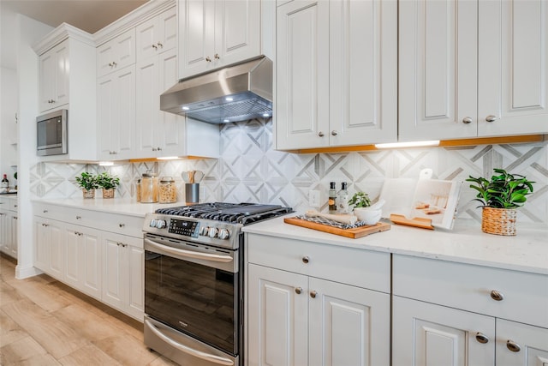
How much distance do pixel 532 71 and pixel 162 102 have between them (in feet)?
6.64

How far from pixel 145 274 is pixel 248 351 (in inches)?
34.7

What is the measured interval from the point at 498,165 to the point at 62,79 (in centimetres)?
385

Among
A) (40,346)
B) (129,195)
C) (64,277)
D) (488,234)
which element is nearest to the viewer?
(488,234)

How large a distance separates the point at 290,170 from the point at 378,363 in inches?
49.6

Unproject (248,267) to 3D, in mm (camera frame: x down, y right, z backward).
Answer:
(445, -133, -1345)

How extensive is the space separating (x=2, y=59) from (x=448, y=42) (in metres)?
5.74

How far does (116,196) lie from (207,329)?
7.82ft

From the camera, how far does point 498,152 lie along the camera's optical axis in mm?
1329

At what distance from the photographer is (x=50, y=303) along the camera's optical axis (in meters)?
2.39

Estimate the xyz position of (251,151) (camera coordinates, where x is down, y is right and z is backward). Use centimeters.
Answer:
(-26, -19, -212)

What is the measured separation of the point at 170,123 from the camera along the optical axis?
214 centimetres

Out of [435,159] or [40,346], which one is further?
[40,346]

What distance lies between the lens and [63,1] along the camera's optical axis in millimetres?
2637

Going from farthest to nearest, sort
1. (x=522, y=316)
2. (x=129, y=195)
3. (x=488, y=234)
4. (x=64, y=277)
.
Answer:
(x=129, y=195)
(x=64, y=277)
(x=488, y=234)
(x=522, y=316)

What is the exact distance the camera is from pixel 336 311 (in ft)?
3.63

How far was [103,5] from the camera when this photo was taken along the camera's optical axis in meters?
2.68

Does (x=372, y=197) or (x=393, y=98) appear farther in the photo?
(x=372, y=197)

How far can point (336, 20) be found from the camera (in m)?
1.40

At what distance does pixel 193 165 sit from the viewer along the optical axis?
2.48 metres

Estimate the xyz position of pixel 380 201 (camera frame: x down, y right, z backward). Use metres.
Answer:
(0.10, 0.58, -1.39)

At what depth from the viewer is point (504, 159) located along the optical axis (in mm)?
1316

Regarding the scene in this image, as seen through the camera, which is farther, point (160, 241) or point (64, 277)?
point (64, 277)
